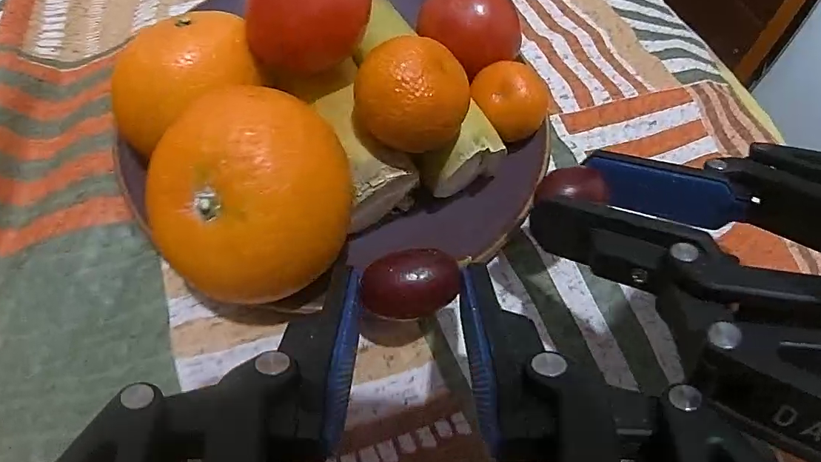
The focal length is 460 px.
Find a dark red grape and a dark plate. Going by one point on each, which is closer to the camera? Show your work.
Dark red grape: pixel (411, 283), depth ≈ 11.8 cm
Dark plate: pixel (450, 218), depth ≈ 17.3 cm
Compare the depths: 11.8 < 17.3
Answer: dark red grape
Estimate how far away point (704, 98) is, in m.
0.26
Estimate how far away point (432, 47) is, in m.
0.14
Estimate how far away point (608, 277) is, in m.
0.10
